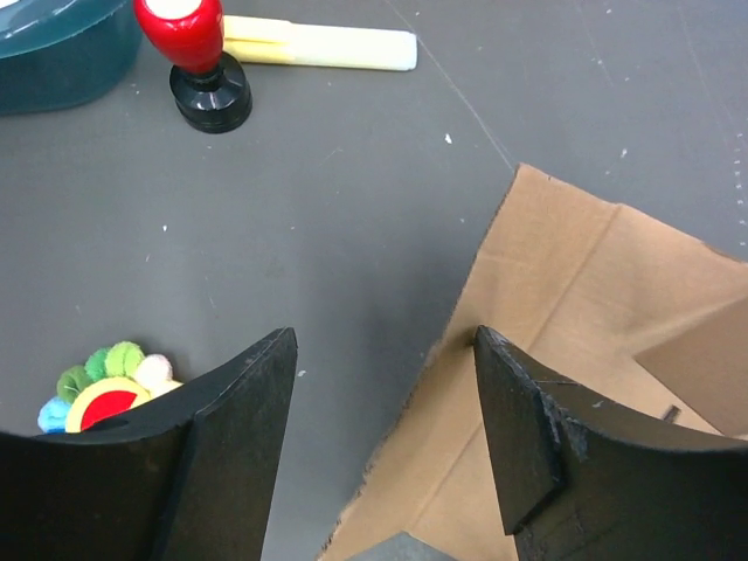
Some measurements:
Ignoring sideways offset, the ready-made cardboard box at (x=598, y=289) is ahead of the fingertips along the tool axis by 3 cm.
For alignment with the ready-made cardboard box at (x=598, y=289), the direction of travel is right.
